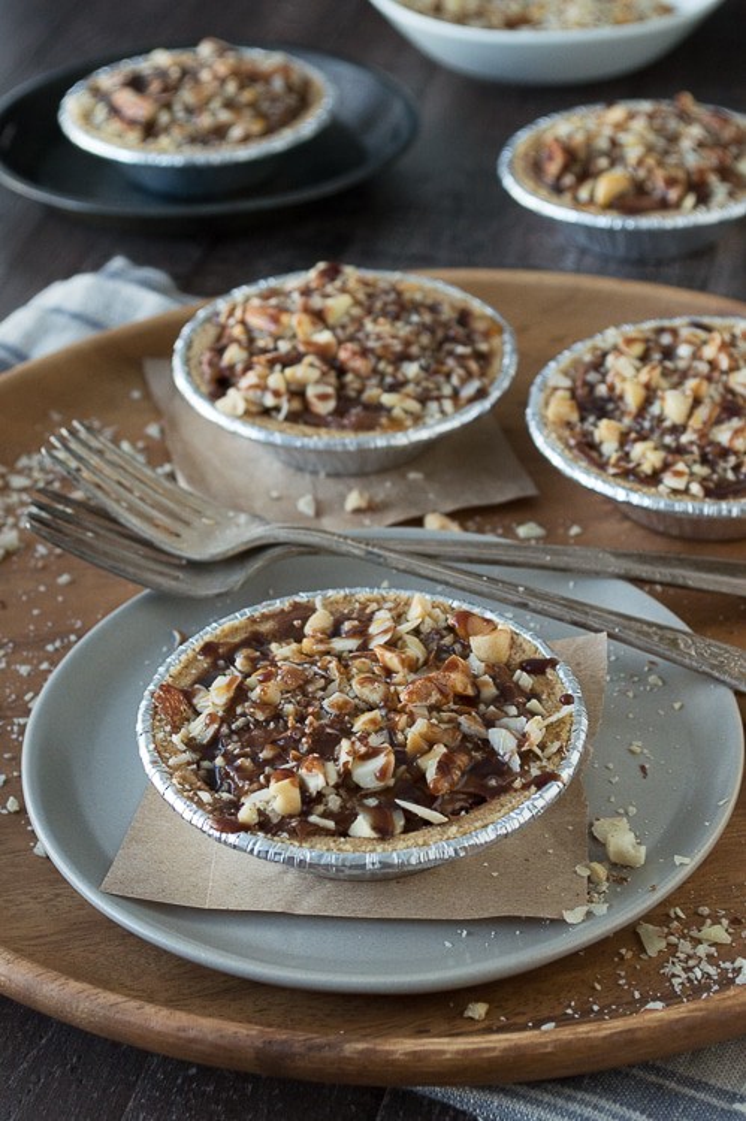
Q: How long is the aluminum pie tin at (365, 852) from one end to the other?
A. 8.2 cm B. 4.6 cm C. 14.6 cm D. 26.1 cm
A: A.
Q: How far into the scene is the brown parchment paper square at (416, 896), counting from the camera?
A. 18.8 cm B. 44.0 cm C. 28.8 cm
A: B.
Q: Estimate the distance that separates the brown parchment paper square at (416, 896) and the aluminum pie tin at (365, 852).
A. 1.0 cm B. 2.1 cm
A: B.
